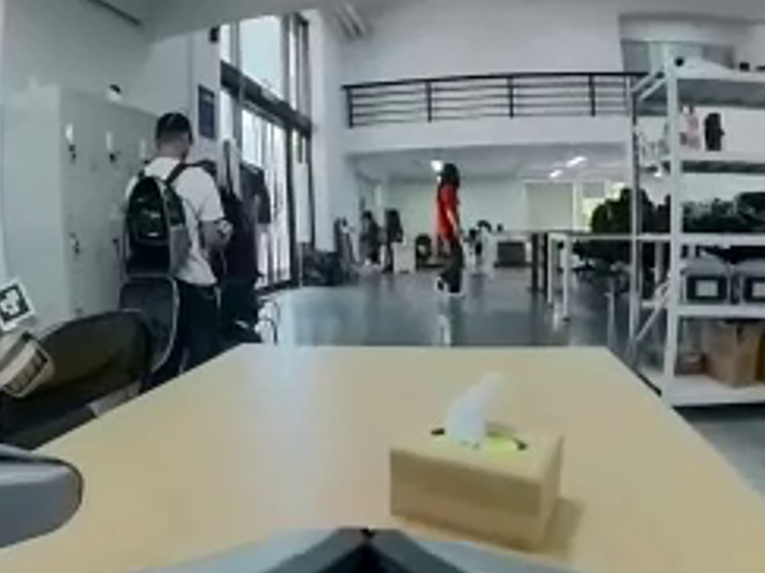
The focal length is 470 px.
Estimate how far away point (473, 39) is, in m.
4.658
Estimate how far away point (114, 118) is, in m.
2.131
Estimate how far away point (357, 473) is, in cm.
59.5
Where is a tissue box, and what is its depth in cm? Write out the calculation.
Location: (498, 489)
Edges: (392, 466), (556, 495)
Size in pixels = sqrt((556 - 392)^2 + (495 - 466)^2) = 167 px
True size: about 15.9 cm
Distance = focal length * true size / size in pixels = 470 * 15.9 / 167 = 44.7 cm
